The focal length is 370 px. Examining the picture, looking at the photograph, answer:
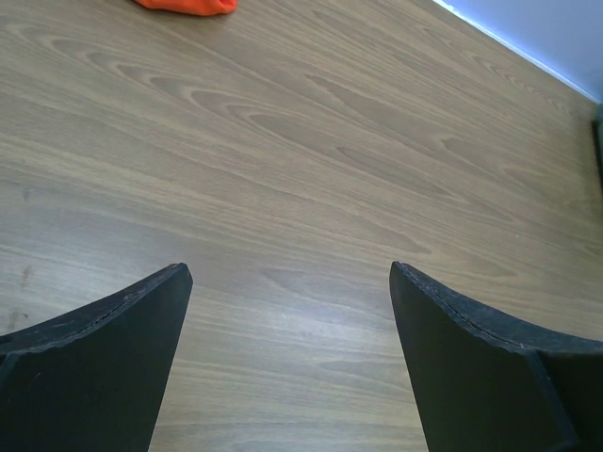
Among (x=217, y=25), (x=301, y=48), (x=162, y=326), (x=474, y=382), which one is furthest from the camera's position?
(x=301, y=48)

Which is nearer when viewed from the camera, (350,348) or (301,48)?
(350,348)

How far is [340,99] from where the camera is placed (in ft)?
1.330

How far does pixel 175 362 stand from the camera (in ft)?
0.886

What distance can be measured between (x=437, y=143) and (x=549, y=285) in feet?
0.763

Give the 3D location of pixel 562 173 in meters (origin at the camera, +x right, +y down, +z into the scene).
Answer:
(0.388, -0.087, 0.549)

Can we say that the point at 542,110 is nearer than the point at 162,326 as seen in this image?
No

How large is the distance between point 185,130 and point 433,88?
1.083 feet

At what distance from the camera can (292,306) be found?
0.318m

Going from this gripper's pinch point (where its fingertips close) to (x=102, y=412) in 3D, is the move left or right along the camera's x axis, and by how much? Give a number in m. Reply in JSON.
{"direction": "left", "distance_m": 0.042}

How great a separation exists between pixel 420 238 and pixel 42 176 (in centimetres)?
34.7

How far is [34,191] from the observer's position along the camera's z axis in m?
0.262

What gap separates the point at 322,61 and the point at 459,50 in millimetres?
243

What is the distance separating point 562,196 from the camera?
1.749 ft

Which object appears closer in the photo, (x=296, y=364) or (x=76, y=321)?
(x=76, y=321)

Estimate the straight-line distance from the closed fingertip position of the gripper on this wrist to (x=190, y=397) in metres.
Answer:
0.176

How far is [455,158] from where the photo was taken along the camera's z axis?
0.457m

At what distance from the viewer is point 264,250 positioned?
0.321m

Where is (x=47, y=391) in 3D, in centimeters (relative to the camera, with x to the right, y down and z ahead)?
(-4.8, 3.0, 6.9)

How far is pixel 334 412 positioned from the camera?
30.8 cm

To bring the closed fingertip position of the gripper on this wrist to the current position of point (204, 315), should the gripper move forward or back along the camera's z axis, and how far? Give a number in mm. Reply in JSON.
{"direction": "forward", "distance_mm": 137}

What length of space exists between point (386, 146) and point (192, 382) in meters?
0.307

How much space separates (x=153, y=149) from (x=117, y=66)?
0.265 ft

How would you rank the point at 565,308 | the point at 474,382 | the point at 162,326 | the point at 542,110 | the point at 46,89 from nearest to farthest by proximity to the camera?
the point at 474,382 < the point at 162,326 < the point at 46,89 < the point at 565,308 < the point at 542,110

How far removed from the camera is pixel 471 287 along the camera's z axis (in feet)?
1.344

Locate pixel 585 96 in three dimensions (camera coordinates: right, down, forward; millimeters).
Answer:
(500, -240, 648)

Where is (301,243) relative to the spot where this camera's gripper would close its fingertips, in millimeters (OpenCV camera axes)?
(3, -5, 188)
